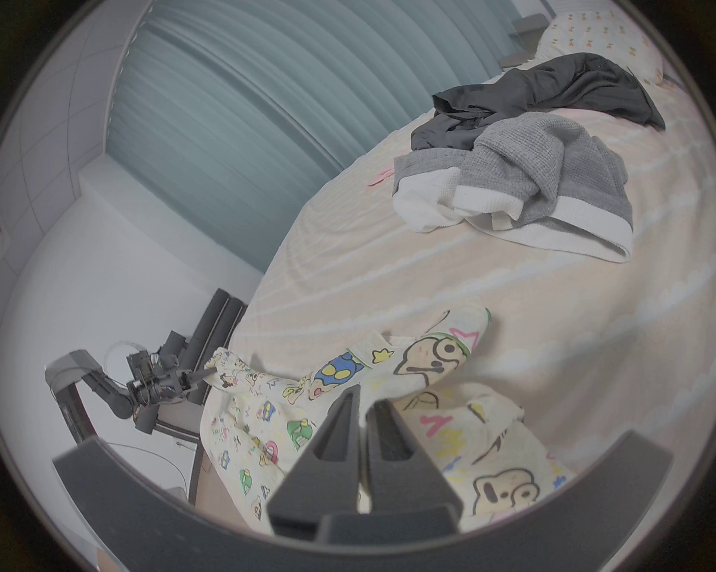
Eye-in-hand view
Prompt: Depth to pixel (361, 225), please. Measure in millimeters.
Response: 423 mm

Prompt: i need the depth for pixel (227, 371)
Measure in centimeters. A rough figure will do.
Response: 33 cm

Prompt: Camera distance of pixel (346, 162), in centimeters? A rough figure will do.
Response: 123 cm

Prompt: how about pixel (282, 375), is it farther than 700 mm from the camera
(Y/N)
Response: N

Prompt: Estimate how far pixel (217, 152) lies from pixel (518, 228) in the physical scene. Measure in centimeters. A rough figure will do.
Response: 196 cm

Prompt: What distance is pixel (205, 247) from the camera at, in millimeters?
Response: 1820 mm

